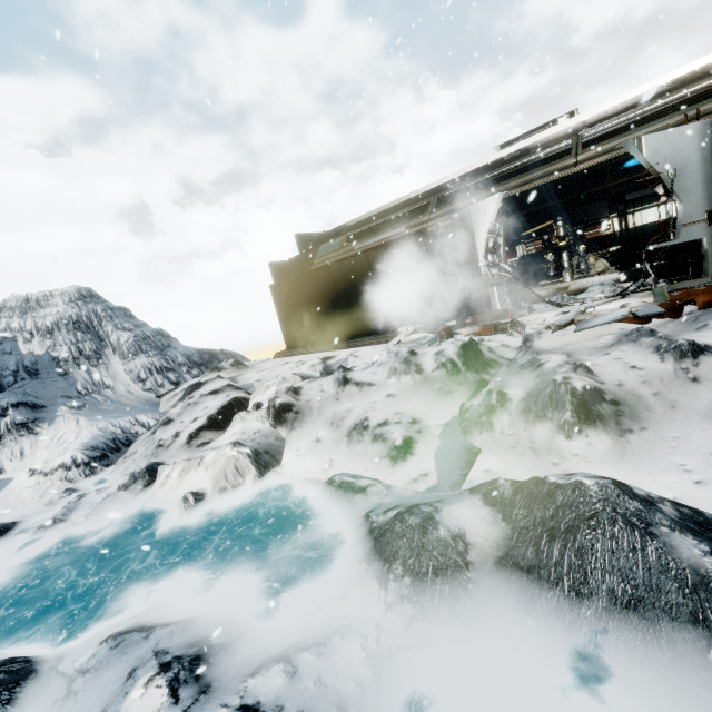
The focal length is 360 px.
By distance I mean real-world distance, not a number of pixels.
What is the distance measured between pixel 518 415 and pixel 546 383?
538 millimetres

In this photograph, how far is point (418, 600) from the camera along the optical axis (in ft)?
9.19

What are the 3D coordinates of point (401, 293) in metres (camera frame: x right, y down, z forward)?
(1.35, -1.88, 10.63)

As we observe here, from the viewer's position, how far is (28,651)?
3406mm

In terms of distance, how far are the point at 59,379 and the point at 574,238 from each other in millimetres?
18808

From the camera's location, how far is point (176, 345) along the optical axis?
15.2 m

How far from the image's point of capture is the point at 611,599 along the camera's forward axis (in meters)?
2.32

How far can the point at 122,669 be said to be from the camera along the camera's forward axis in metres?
2.75

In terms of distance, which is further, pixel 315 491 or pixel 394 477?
pixel 315 491

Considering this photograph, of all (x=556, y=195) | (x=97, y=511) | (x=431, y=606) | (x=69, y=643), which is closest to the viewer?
(x=431, y=606)

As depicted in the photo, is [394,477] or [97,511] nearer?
[394,477]

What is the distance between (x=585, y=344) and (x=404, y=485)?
397 centimetres

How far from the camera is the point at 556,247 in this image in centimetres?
1510

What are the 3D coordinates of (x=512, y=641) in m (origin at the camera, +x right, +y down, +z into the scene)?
(1.08, 1.97, 2.46)

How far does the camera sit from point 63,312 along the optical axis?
1338cm

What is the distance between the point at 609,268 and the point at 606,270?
351mm

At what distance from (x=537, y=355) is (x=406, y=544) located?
11.3ft

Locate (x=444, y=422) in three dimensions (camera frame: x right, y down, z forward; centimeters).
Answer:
(127, 95, 512)

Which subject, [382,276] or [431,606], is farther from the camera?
[382,276]

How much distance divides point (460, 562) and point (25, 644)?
445 centimetres

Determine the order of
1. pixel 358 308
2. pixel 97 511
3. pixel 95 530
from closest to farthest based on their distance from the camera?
pixel 95 530 → pixel 97 511 → pixel 358 308

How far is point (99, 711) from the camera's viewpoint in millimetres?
2479

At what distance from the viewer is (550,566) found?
2611 mm
